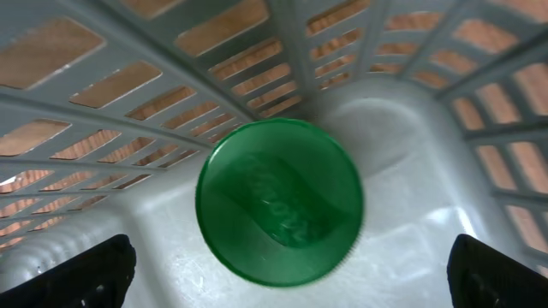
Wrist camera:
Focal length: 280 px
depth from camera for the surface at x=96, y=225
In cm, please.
21.1 centimeters
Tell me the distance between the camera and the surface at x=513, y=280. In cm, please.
6.2 centimeters
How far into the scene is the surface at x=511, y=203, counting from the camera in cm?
15.3 centimeters
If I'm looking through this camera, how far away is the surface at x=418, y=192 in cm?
17.8 centimeters
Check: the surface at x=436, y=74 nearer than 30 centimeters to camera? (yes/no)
Yes
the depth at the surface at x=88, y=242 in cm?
21.5 centimeters
